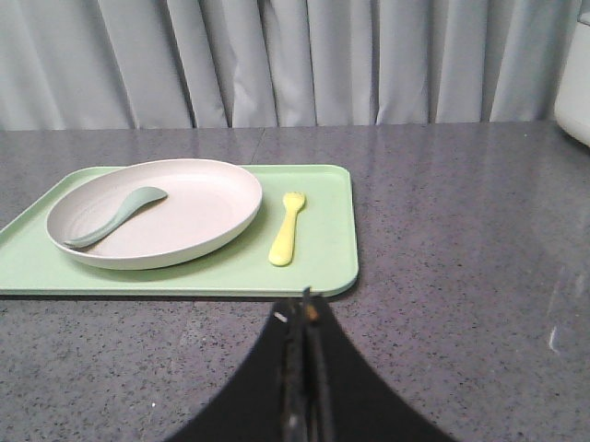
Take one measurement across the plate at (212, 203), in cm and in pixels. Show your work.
Real span ≈ 21.5 cm
Edge pixels: (47, 232), (261, 197)
Span in pixels = sqrt((261 - 47)^2 + (232 - 197)^2) = 217 px
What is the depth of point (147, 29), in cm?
73.0
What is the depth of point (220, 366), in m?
0.326
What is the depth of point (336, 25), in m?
0.706
